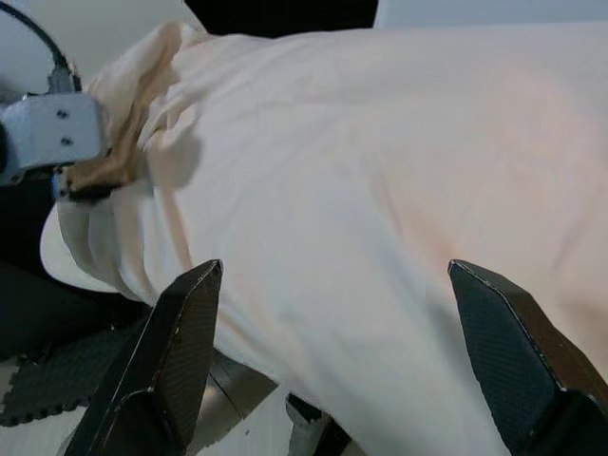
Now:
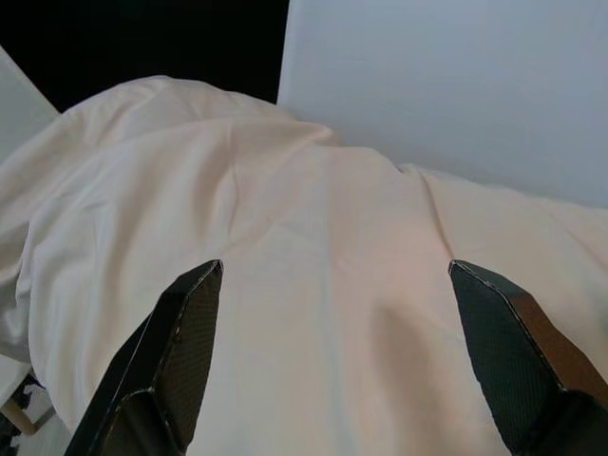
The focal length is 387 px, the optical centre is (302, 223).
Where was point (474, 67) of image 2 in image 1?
out of view
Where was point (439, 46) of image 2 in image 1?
out of view
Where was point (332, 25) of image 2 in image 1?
out of view
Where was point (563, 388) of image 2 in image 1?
on the gripper
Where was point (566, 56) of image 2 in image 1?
out of view
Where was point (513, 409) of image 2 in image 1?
on the gripper
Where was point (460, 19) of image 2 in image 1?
out of view
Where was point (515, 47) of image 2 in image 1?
out of view
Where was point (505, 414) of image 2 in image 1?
on the gripper
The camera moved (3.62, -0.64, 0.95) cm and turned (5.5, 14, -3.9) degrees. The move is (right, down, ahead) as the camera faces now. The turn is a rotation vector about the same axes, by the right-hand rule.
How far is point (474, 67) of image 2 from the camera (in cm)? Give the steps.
In image 1: out of view, so can't triangulate
Estimated depth ≈ 33.8 cm
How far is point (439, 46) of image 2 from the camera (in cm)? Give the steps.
In image 1: out of view, so can't triangulate
Estimated depth ≈ 34.3 cm
